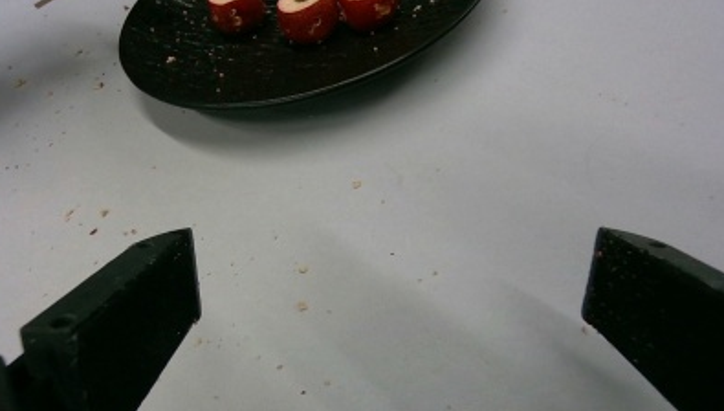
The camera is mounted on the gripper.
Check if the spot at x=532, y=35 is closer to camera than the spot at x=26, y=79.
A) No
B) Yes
B
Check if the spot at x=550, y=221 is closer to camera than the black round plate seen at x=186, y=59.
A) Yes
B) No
A
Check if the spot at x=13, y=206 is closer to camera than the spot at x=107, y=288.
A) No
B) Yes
A
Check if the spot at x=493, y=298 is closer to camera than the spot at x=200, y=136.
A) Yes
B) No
A
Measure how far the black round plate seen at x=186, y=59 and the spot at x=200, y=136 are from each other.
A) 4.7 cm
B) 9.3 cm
A
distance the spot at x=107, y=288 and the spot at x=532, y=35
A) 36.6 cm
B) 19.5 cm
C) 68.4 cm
B
